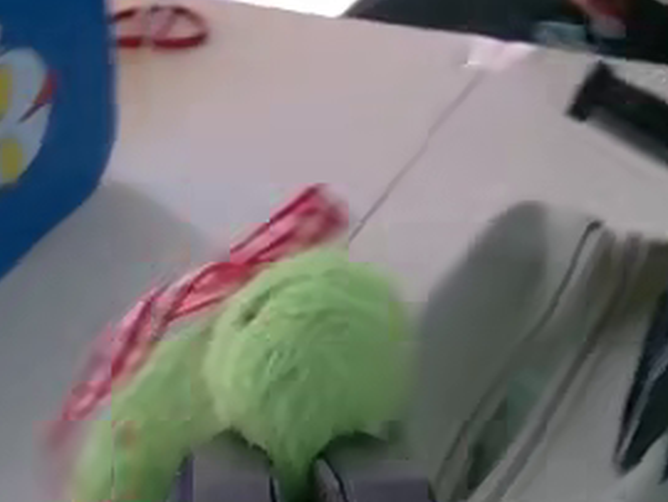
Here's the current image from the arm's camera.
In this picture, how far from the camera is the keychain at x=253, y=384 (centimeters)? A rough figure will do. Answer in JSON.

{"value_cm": 9}

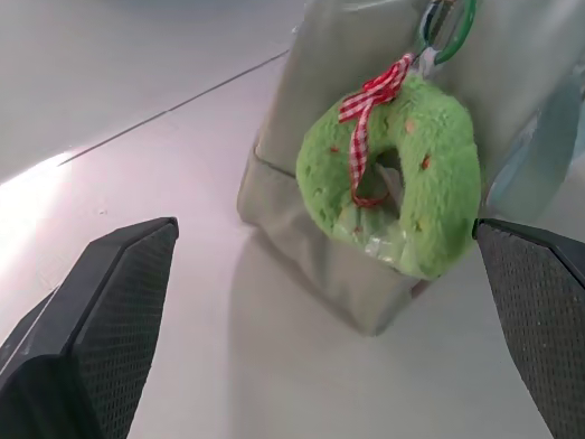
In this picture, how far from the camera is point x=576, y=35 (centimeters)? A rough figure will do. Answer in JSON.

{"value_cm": 11}

